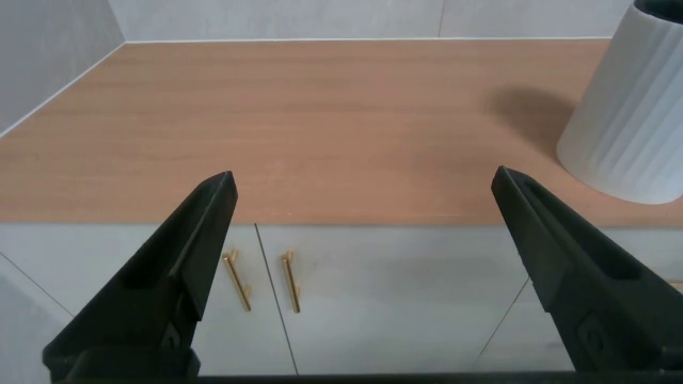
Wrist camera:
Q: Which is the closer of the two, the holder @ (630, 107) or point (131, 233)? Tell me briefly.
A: The holder @ (630, 107) is closer.
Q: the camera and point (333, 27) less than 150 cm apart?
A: Yes
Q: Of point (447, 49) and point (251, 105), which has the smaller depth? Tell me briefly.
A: It looks like point (251, 105) is nearer.
